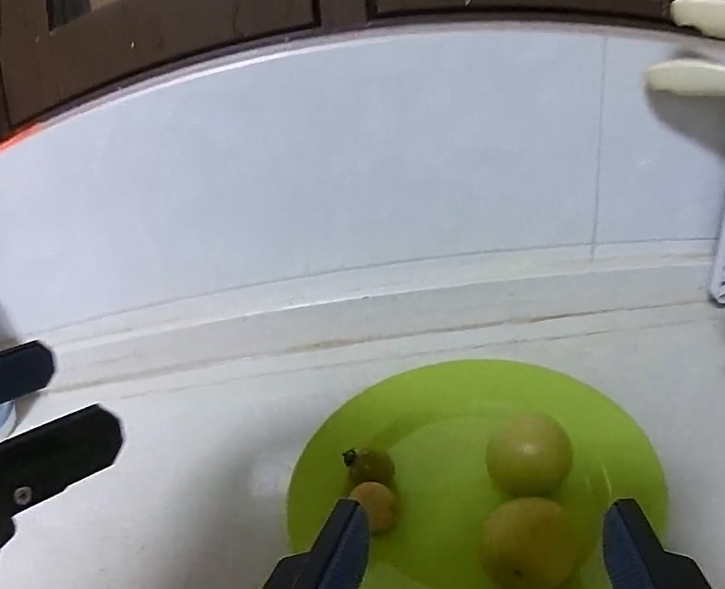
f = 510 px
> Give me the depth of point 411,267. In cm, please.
42.3 centimetres from the camera.
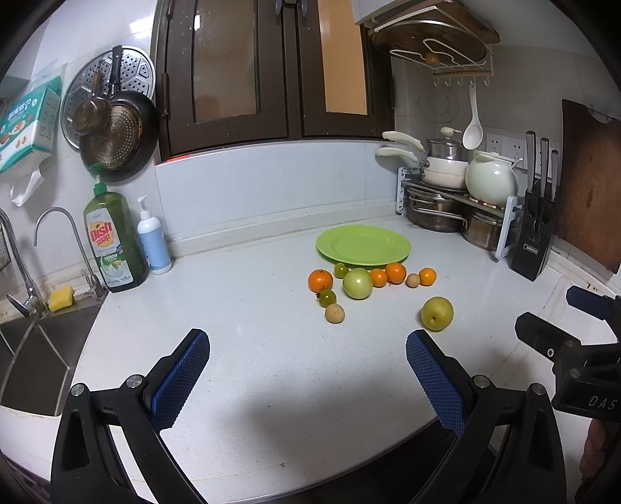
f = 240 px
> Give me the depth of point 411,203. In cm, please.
67.7 centimetres from the camera.
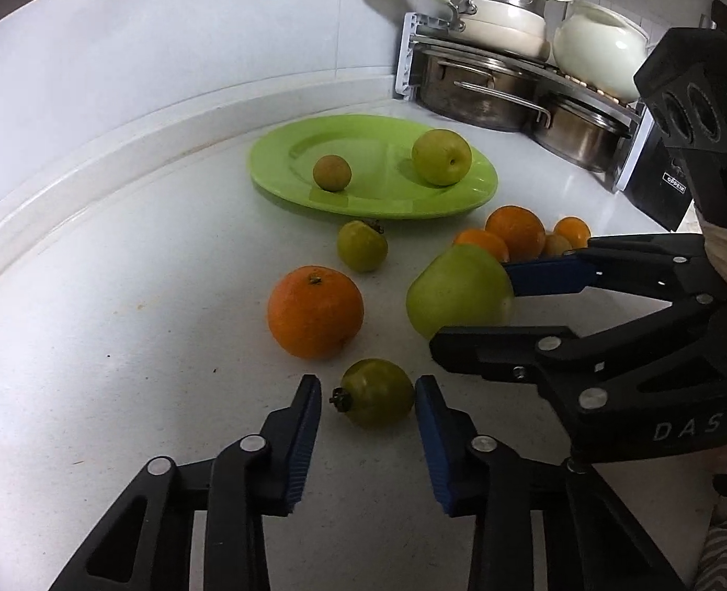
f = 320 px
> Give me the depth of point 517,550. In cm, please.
4.0 centimetres from the camera.
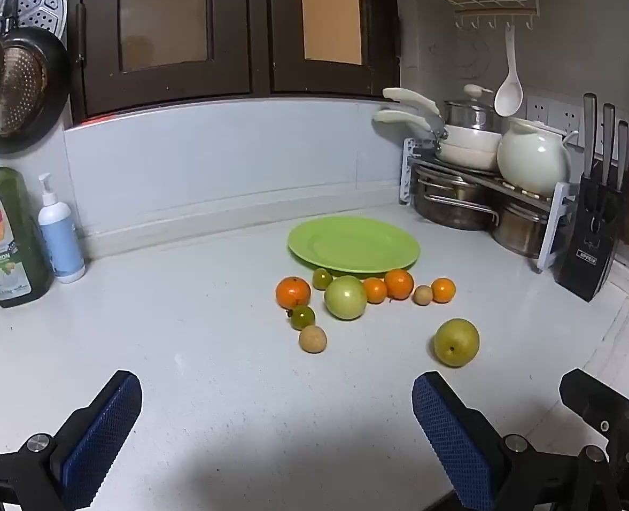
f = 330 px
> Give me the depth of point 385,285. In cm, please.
41.2 centimetres from the camera.
